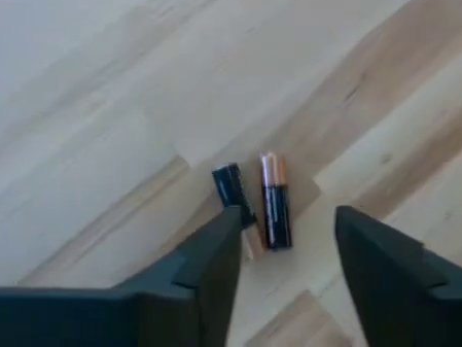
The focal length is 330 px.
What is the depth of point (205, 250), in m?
0.072
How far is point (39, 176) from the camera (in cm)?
16.8
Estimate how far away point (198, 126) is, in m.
0.178
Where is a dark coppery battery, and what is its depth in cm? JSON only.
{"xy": [274, 166], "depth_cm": 17.5}
